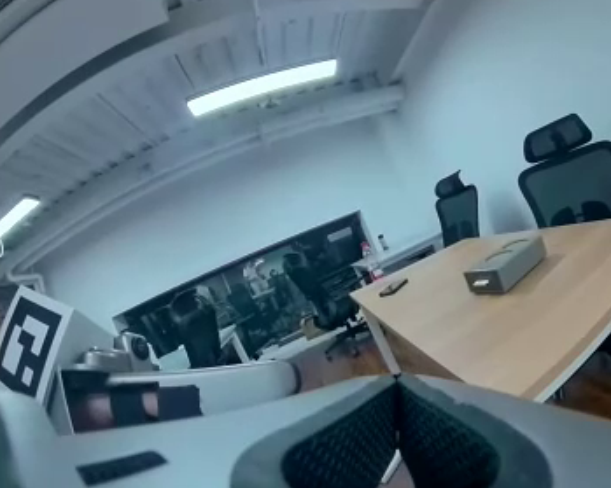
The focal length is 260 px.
Prompt: Report the depth value at the surface at column 344, row 336. In m, please.
Response: 2.82 m

Prompt: How far back from the lens is the box at column 503, row 266 (m)? Answer "can't see it" if you can't see it.
Response: 0.49 m

